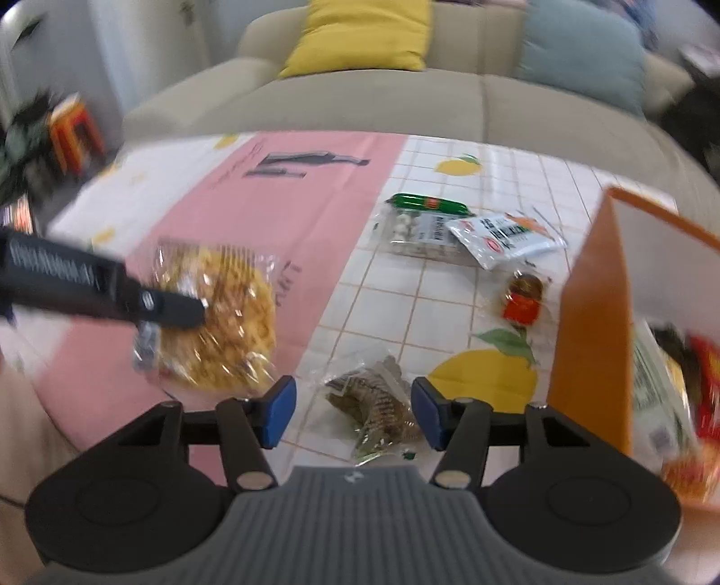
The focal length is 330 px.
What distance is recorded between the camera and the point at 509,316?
0.770ft

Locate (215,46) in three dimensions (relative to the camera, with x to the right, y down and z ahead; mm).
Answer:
(-1155, -2144, 2025)

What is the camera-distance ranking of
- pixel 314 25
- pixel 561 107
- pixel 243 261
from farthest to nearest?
pixel 314 25, pixel 561 107, pixel 243 261

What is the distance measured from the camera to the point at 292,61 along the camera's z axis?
0.845 metres

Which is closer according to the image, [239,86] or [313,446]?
[313,446]

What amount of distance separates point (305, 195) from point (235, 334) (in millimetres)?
263

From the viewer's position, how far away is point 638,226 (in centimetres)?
18.3

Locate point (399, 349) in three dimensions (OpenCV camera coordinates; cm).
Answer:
(3.3, 3.4, 24.6)

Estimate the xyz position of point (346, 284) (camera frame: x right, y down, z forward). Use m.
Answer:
(-0.007, -0.016, 0.294)

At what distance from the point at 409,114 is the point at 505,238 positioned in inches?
16.16

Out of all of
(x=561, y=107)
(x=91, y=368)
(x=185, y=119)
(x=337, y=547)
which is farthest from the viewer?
(x=185, y=119)

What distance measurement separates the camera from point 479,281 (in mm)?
282

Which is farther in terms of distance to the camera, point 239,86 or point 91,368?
point 239,86

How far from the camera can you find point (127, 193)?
1.624 feet

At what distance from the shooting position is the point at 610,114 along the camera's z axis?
23.23 inches

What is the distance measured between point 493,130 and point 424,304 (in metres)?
0.468

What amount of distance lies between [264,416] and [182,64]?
121.45 inches

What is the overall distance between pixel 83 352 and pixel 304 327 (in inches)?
9.72

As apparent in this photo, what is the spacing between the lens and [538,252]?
0.300 metres

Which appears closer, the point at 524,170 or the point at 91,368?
the point at 91,368

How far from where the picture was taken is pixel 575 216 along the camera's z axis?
33.7cm

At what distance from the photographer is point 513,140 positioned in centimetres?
50.0

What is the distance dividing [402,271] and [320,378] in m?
0.122
